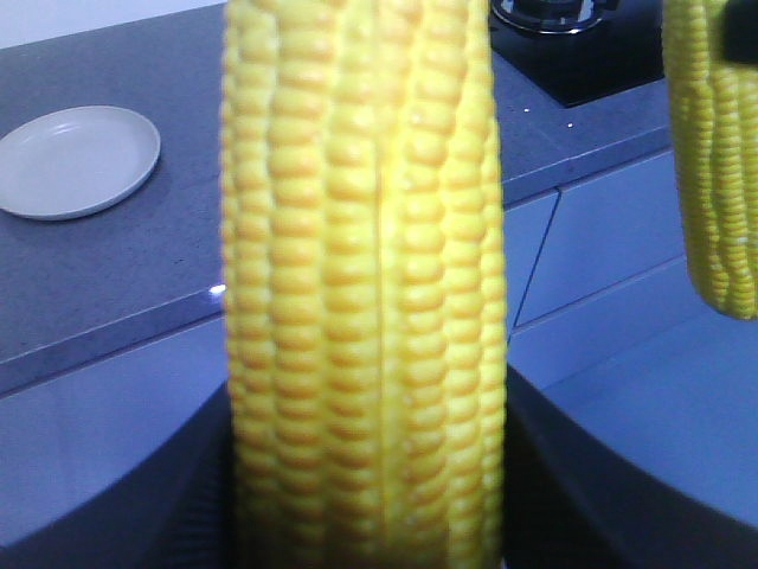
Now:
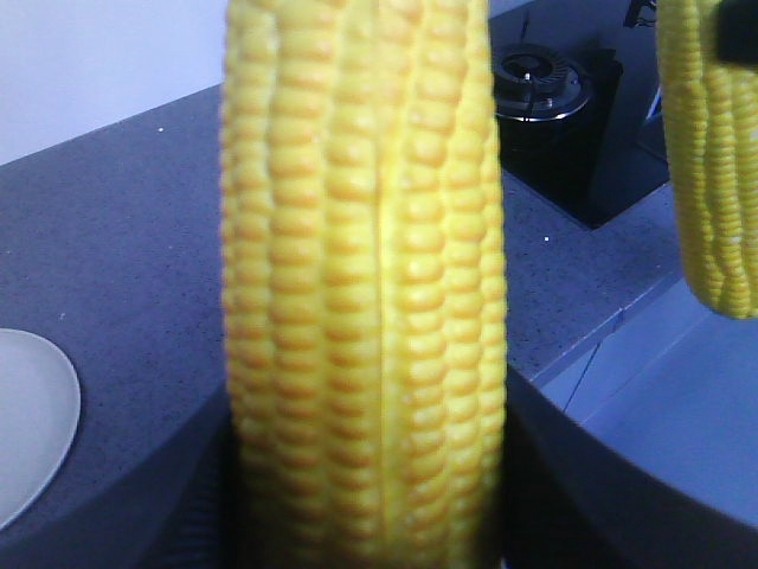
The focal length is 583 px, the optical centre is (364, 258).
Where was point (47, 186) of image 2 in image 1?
[147, 27]
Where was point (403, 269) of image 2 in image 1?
moved
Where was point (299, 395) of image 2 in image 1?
moved
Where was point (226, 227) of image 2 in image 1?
moved
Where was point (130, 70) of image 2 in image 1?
out of view
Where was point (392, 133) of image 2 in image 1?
moved
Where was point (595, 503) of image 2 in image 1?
on the gripper
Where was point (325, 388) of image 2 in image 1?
moved
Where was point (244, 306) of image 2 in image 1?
moved
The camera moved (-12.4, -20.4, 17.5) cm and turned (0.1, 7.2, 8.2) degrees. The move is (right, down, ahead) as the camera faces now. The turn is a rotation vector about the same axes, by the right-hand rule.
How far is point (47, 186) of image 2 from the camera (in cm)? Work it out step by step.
Match in image 1: (147, 27)
Lens distortion: small
Without the rotation = (147, 27) rotated by (-0.1, -7.2, -8.2) degrees = (26, 55)
Shift in y = 55 - 186 = -131 px
Pixels from centre = 55 - 258 = -203 px
Depth = (focal length × move down - pixels from centre × move ahead) / shift = (583 × (-20.4) - (-203) × 17.5) / (-131) = (-11893.2 - (-3552.5)) / (-131) = -8340.7 / (-131) = 63.7 cm
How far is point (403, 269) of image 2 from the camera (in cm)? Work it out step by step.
Match in image 1: it moved, so can't triangulate
Estimated depth ≈ 8.6 cm
